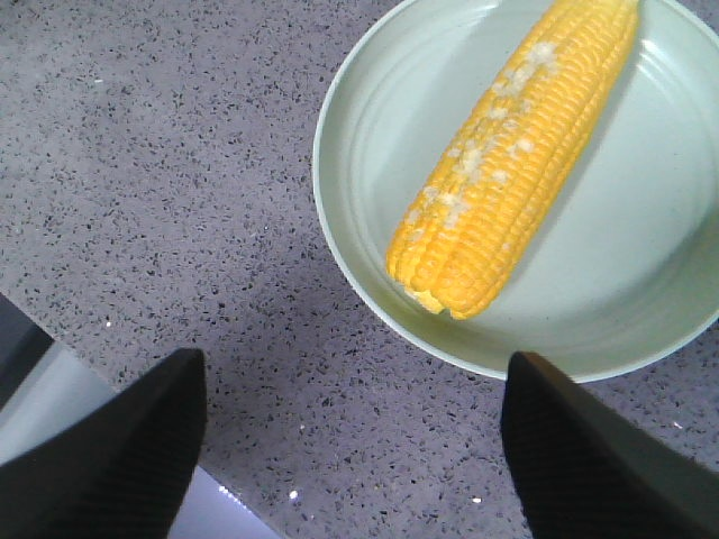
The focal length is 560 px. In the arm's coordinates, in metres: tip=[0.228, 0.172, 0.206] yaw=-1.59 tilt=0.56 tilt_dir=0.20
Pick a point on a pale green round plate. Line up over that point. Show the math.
Pale green round plate: at (612, 289)
Spot straight below the gripper: (393, 370)
Gap right in the picture ≈ 0.093 m
Gap up in the picture ≈ 0.037 m
Picture right, in the arm's axes = (cos(yaw), sin(yaw)) = (cos(-1.59), sin(-1.59)) = (-0.019, -1.000)
Picture up, in the arm's axes = (-sin(yaw), cos(yaw)) = (1.000, -0.019)
Move = gap right · picture right + gap up · picture up = 0.093 · (-0.019, -1.000) + 0.037 · (1.000, -0.019) = (0.035, -0.094) m
Goal = tip + move = (0.228, 0.172) + (0.035, -0.094) = (0.263, 0.078) m
Distance to move = √(0.035² + (-0.094)²) = 0.100 m
Lined up already (within 0.02 m)? 0.100 ≥ 0.02, so no
